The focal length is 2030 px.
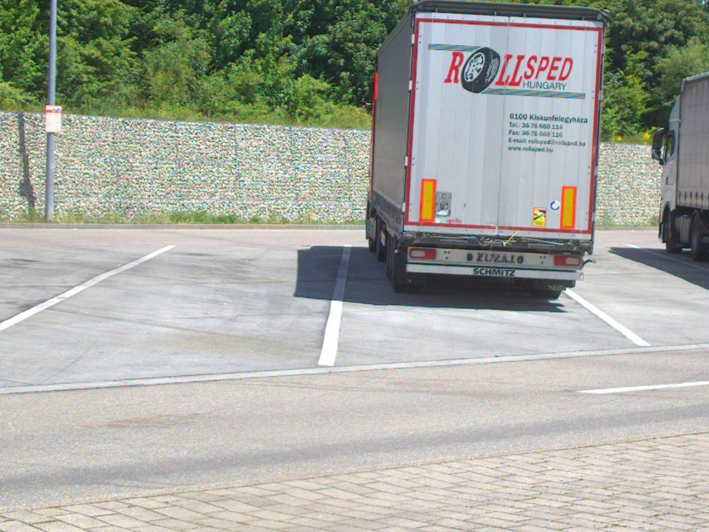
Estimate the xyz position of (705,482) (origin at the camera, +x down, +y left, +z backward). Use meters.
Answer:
(1.09, -1.77, -10.23)

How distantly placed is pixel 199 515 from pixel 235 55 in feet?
159

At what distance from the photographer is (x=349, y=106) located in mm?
58514

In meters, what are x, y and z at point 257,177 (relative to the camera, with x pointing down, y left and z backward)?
(-2.30, 2.54, -53.18)

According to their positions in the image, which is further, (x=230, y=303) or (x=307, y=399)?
(x=230, y=303)

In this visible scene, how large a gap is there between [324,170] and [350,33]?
20.5 feet

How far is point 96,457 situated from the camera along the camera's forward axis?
38.6 ft

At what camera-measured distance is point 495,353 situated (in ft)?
68.4

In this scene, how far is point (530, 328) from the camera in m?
24.0

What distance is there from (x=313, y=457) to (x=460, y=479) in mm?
1999

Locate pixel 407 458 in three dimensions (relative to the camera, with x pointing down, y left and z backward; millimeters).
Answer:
(1111, -309, -11789)

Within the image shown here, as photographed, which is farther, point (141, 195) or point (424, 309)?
point (141, 195)

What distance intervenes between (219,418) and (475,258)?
13.1 m

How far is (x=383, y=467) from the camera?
37.4ft

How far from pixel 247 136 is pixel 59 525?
4494cm

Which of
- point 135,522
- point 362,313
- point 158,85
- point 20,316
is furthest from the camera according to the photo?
point 158,85

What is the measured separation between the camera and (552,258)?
26.9 m

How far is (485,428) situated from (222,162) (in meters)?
39.3

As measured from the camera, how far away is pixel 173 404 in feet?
49.6

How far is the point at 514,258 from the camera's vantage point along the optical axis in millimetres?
26913

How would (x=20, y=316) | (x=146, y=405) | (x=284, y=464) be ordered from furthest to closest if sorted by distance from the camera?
(x=20, y=316) > (x=146, y=405) > (x=284, y=464)

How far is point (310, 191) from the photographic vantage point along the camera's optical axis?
54414 millimetres

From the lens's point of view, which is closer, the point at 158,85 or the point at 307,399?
the point at 307,399
